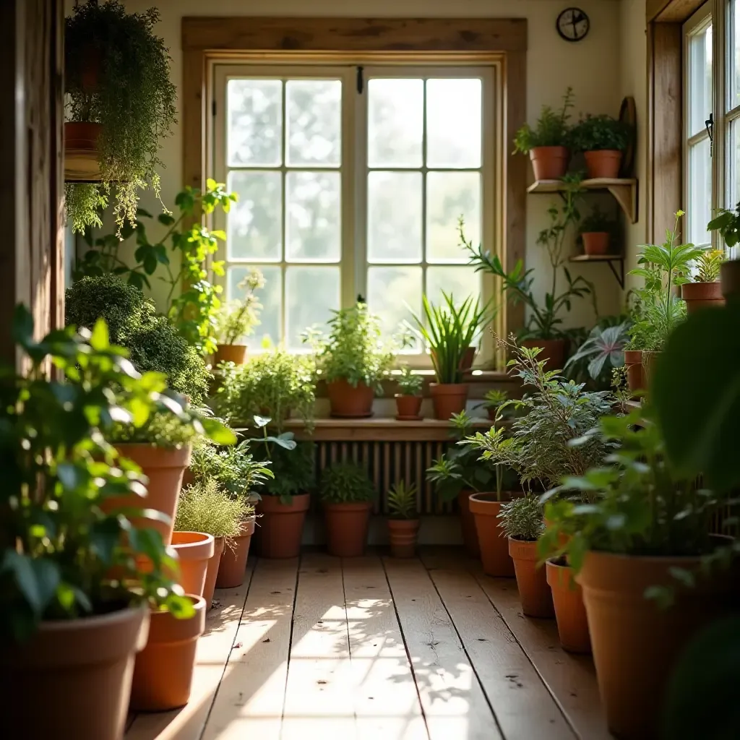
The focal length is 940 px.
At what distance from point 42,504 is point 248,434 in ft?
8.12

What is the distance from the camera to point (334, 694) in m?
2.68

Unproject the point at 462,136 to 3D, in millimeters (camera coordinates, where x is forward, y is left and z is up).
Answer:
(4949, -487, 1221)

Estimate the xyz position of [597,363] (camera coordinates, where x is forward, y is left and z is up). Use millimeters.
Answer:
(3926, -945, 29)

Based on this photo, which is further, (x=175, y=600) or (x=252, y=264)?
(x=252, y=264)

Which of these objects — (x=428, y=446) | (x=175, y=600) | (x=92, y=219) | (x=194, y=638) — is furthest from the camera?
(x=428, y=446)

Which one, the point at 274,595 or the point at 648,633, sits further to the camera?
the point at 274,595

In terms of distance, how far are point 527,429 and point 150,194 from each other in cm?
244

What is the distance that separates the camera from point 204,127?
479 centimetres

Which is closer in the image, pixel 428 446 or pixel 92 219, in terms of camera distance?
pixel 92 219

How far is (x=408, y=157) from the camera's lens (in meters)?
4.94

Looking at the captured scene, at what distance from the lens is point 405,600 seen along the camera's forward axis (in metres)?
3.74

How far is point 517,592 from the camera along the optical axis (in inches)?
154

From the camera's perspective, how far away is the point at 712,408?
1806 mm

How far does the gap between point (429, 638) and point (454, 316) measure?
1.82 m

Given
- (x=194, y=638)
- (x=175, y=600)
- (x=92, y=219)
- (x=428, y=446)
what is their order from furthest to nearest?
(x=428, y=446), (x=92, y=219), (x=194, y=638), (x=175, y=600)

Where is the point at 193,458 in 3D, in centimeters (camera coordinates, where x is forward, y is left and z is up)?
(376, 70, -35)

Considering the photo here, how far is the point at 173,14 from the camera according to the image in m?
4.75

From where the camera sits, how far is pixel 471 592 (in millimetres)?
3895

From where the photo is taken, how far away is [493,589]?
13.0 ft

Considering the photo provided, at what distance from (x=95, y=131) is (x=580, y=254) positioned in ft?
8.19

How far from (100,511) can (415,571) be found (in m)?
2.25

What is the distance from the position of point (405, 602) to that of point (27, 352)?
2.18m
